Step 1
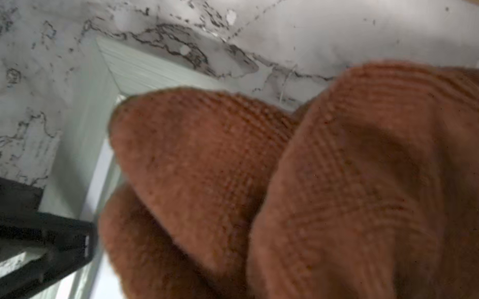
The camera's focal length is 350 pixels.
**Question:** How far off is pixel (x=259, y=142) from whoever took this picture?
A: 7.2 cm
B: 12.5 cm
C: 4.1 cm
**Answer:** A

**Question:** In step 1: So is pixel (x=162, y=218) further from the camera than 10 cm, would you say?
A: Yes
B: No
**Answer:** B

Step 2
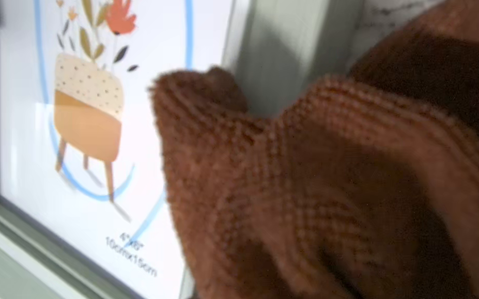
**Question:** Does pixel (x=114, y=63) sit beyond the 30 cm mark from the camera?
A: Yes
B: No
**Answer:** B

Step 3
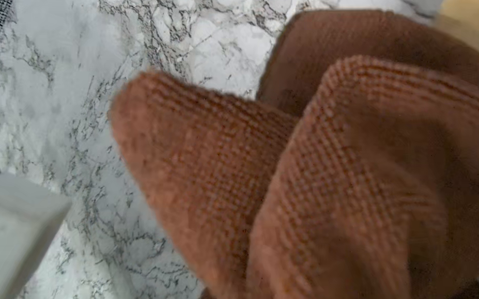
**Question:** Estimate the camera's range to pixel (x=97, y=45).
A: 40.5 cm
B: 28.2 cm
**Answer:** B

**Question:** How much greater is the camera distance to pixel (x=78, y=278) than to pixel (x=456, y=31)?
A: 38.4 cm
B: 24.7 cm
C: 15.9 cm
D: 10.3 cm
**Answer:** C

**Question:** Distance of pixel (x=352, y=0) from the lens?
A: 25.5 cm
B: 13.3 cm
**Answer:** B

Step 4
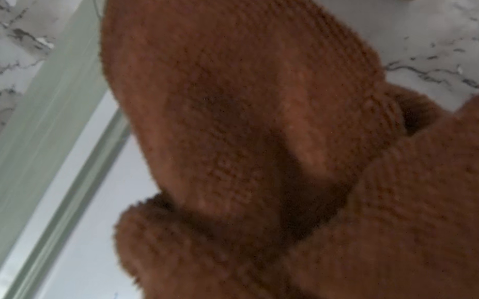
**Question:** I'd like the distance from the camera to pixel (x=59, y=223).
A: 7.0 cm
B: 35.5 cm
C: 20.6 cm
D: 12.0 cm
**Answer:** D

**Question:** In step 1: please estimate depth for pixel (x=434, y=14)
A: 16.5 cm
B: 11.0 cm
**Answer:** B

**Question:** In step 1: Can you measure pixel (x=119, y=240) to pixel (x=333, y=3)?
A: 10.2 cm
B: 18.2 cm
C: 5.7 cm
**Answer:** A

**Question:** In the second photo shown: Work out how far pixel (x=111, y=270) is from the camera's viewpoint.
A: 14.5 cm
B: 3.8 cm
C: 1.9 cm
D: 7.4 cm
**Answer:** A

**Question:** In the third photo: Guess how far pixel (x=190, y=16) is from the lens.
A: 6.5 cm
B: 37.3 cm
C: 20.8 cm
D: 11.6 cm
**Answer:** C

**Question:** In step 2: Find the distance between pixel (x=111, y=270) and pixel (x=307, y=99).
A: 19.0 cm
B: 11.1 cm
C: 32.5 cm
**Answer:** B

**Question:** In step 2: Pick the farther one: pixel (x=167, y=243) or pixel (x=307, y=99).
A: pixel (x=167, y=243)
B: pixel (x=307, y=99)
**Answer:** A

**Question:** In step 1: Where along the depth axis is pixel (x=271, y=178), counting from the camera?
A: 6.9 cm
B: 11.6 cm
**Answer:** A

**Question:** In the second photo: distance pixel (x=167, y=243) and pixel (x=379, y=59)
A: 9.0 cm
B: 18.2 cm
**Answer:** A

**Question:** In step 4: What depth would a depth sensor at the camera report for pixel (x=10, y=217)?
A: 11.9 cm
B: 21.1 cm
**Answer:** A

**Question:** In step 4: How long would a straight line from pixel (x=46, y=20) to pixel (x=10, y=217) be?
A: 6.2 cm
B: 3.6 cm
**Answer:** A

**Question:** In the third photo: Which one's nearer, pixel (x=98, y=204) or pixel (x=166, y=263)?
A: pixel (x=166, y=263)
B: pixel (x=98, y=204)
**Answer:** A

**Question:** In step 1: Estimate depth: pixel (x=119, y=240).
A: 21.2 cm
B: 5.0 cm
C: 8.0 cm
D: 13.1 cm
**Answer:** C

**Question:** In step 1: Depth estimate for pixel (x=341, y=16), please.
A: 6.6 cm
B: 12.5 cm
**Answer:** B

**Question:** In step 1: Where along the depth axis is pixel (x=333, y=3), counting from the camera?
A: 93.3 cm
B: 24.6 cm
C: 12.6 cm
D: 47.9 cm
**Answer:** C

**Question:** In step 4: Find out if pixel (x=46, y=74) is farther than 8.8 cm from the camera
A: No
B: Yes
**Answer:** B

